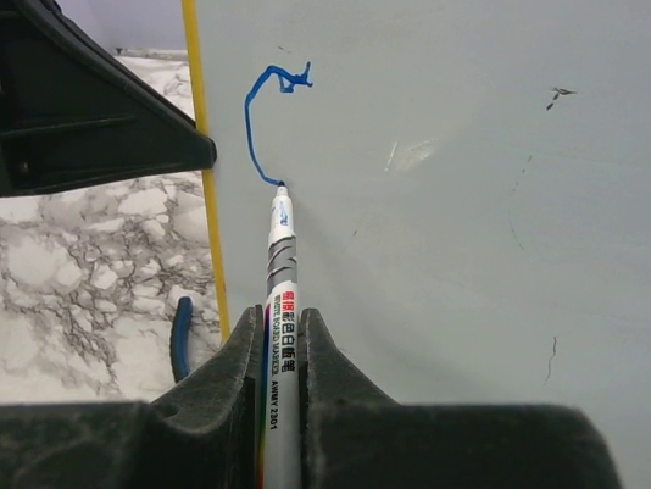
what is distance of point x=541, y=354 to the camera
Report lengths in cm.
Somewhere near 16.9cm.
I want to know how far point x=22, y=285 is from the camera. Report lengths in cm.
It's about 44.4cm away.
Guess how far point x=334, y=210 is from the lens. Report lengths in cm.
18.6cm, roughly.
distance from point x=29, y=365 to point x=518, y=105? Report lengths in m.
Estimated: 0.413m.
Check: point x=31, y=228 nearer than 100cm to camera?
Yes
